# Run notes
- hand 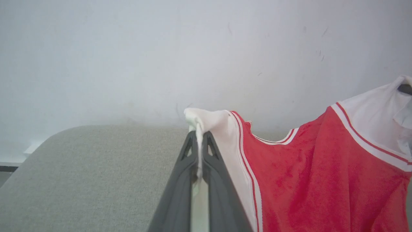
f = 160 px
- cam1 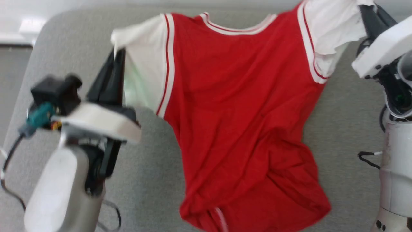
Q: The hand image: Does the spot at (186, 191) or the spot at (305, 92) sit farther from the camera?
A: The spot at (305, 92) lies farther out.
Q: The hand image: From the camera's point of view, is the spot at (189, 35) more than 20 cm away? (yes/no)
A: Yes
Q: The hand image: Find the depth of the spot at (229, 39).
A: Close to 40.8 cm.
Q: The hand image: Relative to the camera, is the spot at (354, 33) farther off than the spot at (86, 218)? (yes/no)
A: Yes
